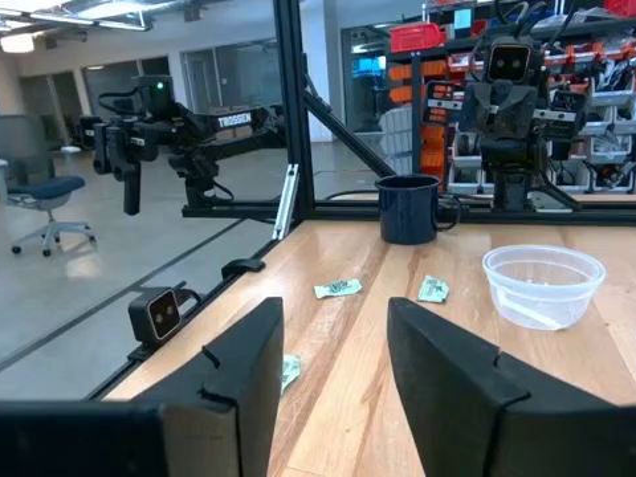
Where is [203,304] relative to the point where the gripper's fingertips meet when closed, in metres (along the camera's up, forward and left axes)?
(-0.062, 0.409, 0.145)

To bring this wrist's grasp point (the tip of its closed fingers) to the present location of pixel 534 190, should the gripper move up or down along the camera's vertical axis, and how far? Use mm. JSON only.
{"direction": "up", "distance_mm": 97}

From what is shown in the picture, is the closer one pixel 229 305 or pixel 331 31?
pixel 229 305

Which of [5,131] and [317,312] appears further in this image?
[5,131]

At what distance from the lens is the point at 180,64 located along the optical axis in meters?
4.937

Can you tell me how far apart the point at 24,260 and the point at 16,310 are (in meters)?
0.944

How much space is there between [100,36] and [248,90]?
1829 millimetres

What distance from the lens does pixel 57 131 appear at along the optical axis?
16.064 ft

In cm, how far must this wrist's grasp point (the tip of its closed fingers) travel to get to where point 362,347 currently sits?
31.6

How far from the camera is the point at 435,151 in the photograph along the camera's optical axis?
2696 mm

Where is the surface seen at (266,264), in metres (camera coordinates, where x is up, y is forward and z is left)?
(-0.038, 0.625, 0.076)

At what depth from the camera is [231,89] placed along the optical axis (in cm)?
502.1

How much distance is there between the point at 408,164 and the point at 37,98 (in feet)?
15.152

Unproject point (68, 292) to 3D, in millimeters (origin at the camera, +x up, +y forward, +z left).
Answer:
(-327, 2508, 1523)

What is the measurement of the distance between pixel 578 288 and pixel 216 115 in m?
0.700

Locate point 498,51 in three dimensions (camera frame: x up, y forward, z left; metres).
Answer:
(0.237, 0.553, -0.228)

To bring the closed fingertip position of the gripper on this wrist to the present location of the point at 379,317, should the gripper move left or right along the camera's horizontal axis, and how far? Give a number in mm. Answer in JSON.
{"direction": "right", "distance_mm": 61}

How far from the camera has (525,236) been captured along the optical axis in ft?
2.134

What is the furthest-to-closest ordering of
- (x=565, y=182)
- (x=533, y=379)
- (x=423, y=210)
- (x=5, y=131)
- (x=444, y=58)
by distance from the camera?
(x=5, y=131) → (x=444, y=58) → (x=565, y=182) → (x=423, y=210) → (x=533, y=379)

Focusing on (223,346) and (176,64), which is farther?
(176,64)

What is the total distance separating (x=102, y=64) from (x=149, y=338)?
5.473 m

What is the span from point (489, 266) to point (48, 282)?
9.617 feet

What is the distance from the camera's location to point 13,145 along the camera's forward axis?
2883mm

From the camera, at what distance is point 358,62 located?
4886mm

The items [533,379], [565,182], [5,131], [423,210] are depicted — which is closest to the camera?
[533,379]

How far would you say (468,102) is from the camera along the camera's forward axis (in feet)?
1.817

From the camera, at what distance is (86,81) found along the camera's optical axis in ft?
15.965
